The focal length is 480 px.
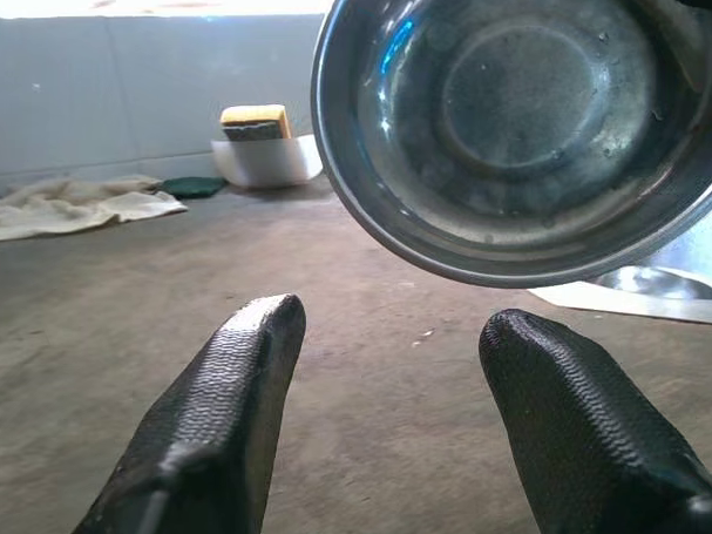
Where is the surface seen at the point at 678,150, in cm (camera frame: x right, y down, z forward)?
(10.2, -3.7, 14.9)

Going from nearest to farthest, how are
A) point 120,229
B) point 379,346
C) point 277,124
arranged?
point 379,346
point 120,229
point 277,124

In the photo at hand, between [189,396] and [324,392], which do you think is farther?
[324,392]

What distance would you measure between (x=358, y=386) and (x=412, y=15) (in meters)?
0.146

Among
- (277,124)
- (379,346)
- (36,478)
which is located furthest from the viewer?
(277,124)

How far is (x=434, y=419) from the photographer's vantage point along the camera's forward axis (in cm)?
17.6

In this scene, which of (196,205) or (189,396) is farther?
(196,205)

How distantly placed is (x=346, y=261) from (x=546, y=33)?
20.2cm

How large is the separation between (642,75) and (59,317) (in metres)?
0.312

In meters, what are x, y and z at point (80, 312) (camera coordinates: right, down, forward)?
(-0.165, 0.027, 0.286)

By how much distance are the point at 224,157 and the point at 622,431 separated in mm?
539

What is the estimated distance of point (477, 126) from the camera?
0.598 feet

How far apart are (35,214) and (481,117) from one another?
1.673ft

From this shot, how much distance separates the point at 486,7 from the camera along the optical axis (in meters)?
0.170

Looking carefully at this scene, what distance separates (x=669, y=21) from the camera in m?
0.147

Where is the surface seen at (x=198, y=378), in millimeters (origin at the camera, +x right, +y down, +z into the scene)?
(-22, 16, 66)

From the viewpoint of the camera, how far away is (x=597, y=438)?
0.062 metres

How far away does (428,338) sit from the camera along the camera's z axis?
0.224 metres

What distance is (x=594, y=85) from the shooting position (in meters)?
0.165

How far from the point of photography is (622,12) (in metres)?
0.154

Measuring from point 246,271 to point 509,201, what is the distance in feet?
0.663

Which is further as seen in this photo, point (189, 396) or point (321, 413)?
point (321, 413)

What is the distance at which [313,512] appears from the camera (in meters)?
0.142
